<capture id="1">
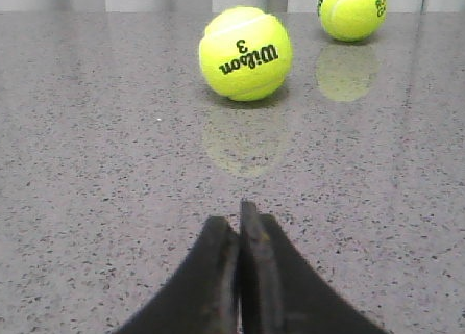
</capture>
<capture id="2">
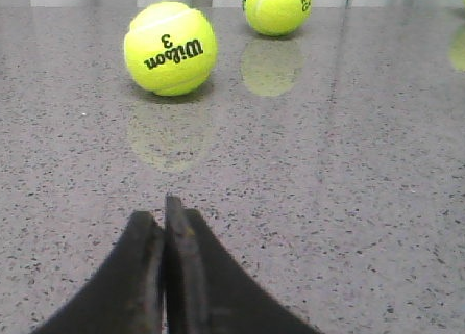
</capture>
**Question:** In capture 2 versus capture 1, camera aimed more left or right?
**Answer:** right

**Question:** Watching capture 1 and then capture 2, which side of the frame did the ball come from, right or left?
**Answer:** right

